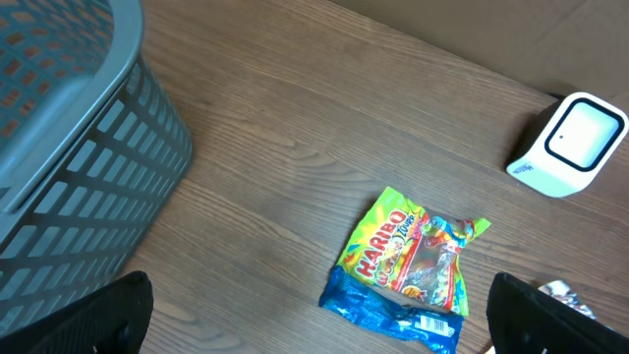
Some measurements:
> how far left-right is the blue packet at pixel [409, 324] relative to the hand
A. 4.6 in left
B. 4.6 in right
B.
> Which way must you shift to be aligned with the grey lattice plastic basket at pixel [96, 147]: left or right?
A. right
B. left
B.
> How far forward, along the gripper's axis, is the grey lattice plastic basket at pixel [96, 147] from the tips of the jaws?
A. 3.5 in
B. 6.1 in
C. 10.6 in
B.
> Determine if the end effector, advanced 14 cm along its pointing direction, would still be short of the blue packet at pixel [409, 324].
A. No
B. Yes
B.
